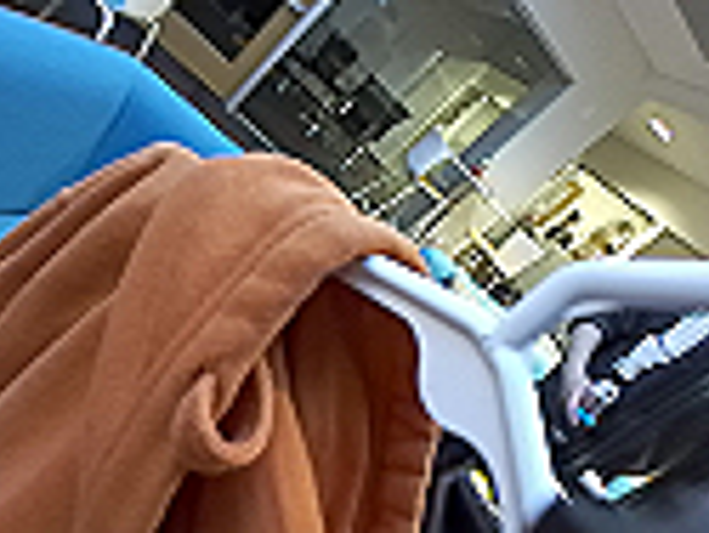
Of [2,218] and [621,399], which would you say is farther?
[621,399]

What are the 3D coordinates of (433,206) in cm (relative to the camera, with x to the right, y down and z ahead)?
(56.8, -42.2, 360.0)

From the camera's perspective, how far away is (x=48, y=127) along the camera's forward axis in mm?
742

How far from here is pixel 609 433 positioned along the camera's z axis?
1.119 metres

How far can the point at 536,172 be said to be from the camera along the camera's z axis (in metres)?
3.727

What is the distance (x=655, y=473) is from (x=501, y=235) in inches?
104.85

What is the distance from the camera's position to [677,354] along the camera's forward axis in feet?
3.488

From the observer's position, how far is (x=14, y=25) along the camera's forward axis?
69.7 centimetres

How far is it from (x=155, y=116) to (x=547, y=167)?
336.4 cm

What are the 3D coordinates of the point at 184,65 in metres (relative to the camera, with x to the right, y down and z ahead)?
(-1.088, -1.295, 3.372)

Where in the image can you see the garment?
(155, 354)

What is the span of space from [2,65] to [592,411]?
4.055 ft

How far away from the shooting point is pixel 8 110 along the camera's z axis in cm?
67.9

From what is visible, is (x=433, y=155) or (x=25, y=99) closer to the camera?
(x=25, y=99)

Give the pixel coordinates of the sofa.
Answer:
(14,127)

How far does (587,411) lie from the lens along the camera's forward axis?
3.717ft

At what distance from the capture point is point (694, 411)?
1079 mm

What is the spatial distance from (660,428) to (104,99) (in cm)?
128.3
